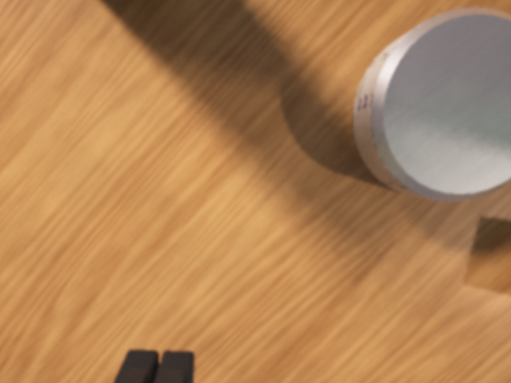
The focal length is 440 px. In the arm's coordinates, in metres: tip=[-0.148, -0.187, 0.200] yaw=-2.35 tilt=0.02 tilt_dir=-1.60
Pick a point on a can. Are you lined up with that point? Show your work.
Can: pixel (456, 106)
Where the gripper would land: (184, 273)
Offset right in the image ≈ 0.122 m
Offset up in the image ≈ 0.090 m
Image right, in the arm's axes = (cos(yaw), sin(yaw)) = (cos(-2.35), sin(-2.35)) = (-0.703, -0.711)
Image up, in the arm's axes = (-sin(yaw), cos(yaw)) = (0.711, -0.703)
Move = offset right * image right + offset up * image up = 0.122 * (-0.703, -0.711) + 0.090 * (0.711, -0.703) = (-0.022, -0.150) m
Target = tip + move = (-0.148, -0.187) + (-0.022, -0.150) = (-0.170, -0.337) m
Length of the move = sqrt((-0.022)^2 + (-0.150)^2) = 0.152 m
Lined up (within 0.02 m)? 0.152 >= 0.02, so no
